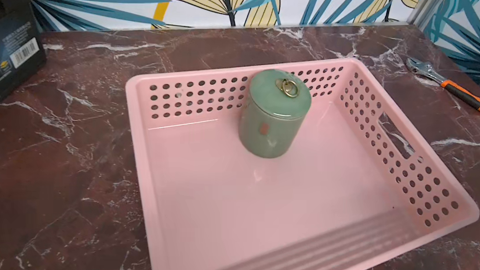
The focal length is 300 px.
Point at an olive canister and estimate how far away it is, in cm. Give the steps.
Location: (275, 111)
Endpoints: (246, 106), (302, 122)
Size in the image = sqrt((302 - 246)^2 + (122 - 106)^2) = 58 px
True size: about 7.0 cm
Distance = focal length * true size / size in the image = 300 * 7.0 / 58 = 36.2 cm
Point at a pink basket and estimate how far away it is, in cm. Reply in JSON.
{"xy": [260, 231], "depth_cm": 34.3}
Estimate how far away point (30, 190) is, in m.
0.320
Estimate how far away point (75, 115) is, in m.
0.390
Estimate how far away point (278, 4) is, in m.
0.634
